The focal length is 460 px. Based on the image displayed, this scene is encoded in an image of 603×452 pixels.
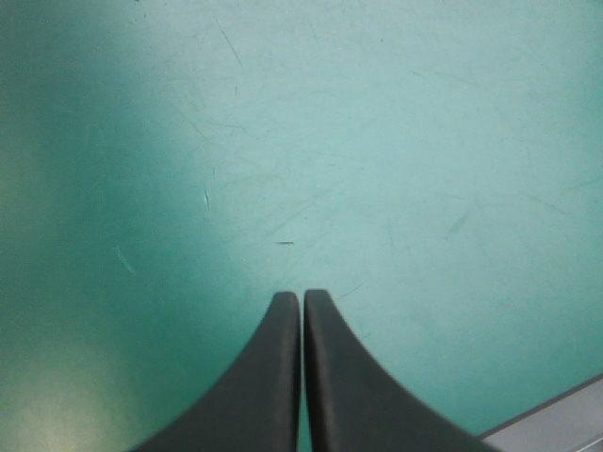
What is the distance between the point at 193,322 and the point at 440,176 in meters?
0.160

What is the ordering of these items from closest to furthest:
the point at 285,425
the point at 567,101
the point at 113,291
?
the point at 285,425 → the point at 113,291 → the point at 567,101

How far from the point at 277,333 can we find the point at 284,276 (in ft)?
0.524

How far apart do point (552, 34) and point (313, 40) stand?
0.154m

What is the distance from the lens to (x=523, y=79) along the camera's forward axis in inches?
11.50

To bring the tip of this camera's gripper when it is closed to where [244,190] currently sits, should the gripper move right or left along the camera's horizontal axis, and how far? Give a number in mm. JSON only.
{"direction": "left", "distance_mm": 32}

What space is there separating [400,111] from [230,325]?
159 millimetres

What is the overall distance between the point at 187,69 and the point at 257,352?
232 millimetres

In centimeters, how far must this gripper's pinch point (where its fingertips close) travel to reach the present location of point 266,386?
4.6

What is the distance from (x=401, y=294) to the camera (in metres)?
0.253

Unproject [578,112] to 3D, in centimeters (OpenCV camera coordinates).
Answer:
(17.1, -5.5, 28.8)

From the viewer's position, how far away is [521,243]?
0.264 meters

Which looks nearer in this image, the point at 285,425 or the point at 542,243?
the point at 285,425

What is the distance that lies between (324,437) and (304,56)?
0.843 feet

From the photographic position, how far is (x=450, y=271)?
258 mm

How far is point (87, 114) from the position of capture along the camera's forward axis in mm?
271

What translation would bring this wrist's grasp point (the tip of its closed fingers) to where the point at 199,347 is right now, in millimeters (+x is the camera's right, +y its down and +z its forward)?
(-52, 43, 120)

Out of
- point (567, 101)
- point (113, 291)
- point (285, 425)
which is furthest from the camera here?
point (567, 101)

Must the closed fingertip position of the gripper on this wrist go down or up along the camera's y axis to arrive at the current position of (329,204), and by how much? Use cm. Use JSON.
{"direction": "up", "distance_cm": 3.0}

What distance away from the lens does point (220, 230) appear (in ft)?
0.844

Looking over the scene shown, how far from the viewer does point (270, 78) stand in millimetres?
284

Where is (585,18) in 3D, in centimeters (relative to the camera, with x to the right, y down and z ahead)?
(18.7, -12.1, 30.7)

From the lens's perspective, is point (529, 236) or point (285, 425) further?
point (529, 236)

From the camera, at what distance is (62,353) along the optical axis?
237 mm

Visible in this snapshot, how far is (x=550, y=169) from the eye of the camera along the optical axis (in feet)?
0.909

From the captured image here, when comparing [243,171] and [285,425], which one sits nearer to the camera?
[285,425]

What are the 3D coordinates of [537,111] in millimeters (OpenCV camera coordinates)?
(146, -56, 287)
